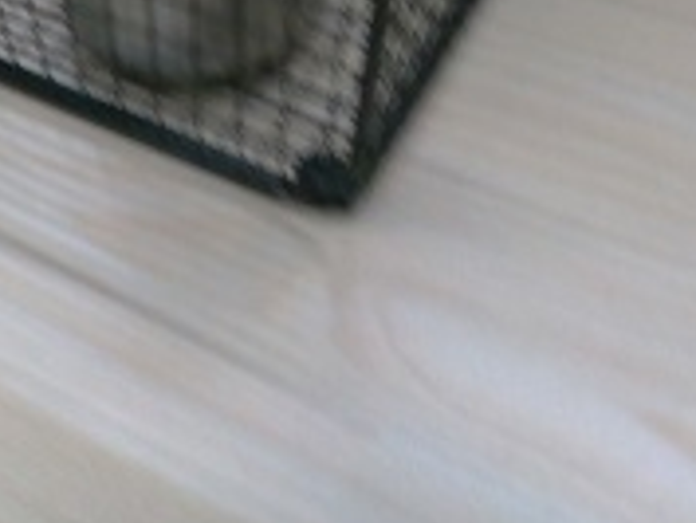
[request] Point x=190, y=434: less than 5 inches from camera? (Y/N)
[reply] N
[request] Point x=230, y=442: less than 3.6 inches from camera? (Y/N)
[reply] N
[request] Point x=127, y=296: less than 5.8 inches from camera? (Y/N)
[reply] N
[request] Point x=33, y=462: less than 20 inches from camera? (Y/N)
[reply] Y
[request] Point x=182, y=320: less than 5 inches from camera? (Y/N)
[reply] N
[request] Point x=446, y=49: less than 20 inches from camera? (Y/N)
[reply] Y
